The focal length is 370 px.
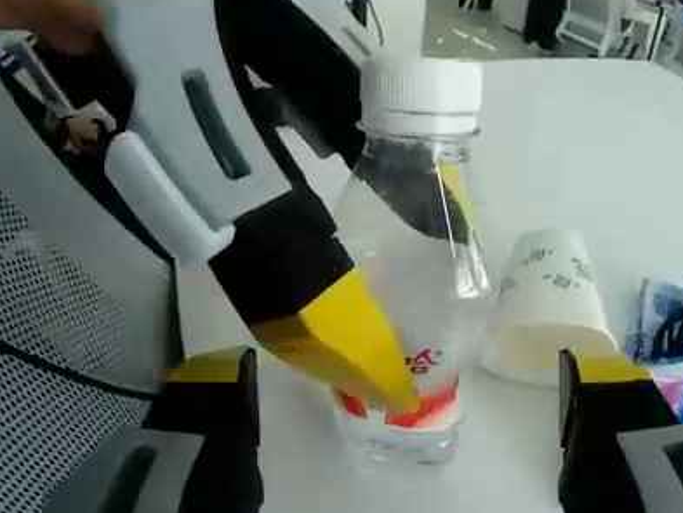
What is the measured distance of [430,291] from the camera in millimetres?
87

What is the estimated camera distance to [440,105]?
75mm

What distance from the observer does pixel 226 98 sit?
0.232 feet

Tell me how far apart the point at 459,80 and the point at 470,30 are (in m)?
4.132

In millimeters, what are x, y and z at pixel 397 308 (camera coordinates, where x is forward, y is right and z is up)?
(89, 13, -13)

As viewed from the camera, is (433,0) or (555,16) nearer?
(555,16)

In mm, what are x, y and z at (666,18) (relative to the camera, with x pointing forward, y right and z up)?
(1682, 2717, 1953)

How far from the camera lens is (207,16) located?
2.68 inches

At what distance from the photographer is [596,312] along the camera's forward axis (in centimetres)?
15.2

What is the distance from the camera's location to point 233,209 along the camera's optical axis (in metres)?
0.069

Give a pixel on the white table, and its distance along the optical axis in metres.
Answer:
(664, 167), 0.320 metres

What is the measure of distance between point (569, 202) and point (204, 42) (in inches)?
12.94

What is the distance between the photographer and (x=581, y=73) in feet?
1.711

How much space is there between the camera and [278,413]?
0.637ft

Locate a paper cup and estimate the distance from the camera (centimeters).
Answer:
(548, 306), 15.8 centimeters

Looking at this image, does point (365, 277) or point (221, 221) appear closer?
point (221, 221)

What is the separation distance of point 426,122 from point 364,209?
26 mm

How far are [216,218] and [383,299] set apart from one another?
1.74 inches

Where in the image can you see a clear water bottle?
[407, 289]

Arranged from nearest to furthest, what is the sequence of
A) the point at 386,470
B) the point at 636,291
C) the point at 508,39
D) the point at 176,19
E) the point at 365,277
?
the point at 176,19 → the point at 365,277 → the point at 386,470 → the point at 636,291 → the point at 508,39
